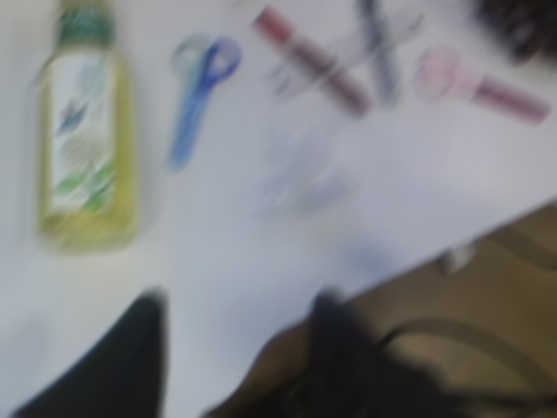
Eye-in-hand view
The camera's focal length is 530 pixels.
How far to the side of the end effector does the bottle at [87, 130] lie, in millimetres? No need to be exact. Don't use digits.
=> Ninety-six millimetres to the left.
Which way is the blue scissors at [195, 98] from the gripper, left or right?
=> Left.
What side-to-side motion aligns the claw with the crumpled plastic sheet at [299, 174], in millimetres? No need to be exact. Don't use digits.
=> Fifty-two millimetres to the right.
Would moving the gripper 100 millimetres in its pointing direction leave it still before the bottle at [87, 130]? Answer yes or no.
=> Yes.
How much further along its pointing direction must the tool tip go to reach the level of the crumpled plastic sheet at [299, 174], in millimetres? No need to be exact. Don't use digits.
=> Three hundred two millimetres.
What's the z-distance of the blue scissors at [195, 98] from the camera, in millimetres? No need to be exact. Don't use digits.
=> Four hundred thirty-five millimetres.
